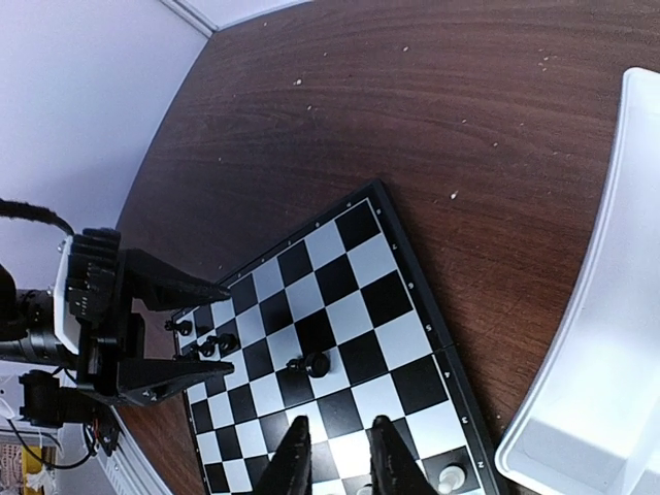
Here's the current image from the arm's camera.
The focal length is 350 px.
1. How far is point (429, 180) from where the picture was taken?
Roughly 265mm.
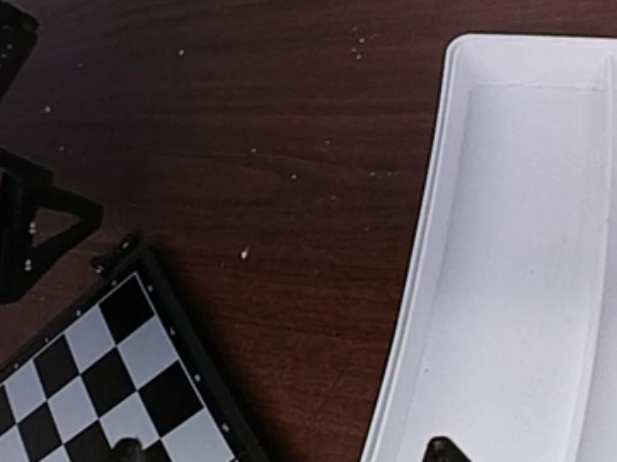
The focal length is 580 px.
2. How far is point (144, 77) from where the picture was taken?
Roughly 421mm.
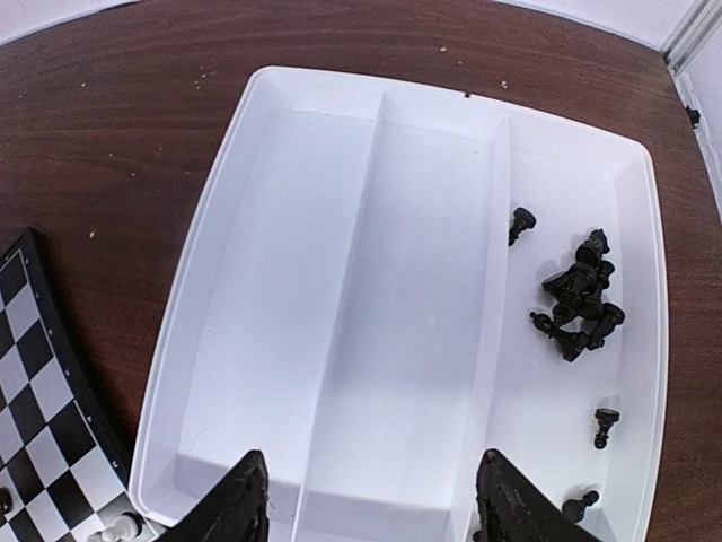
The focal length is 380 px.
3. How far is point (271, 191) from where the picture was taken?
Roughly 232mm.
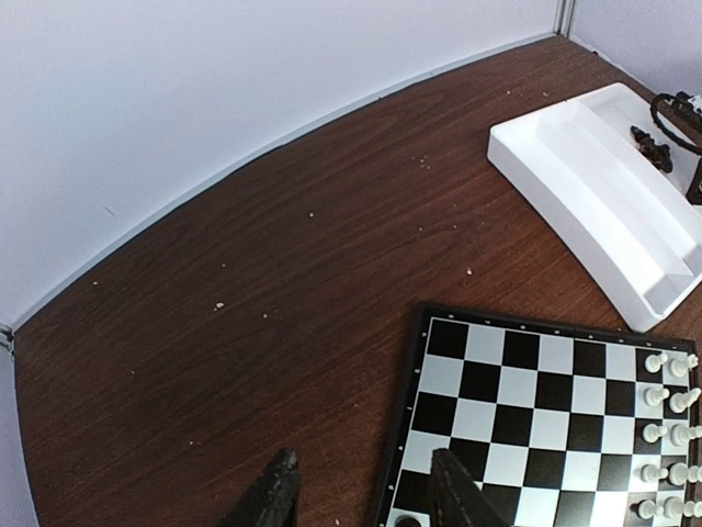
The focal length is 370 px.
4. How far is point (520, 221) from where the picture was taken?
Roughly 361mm.
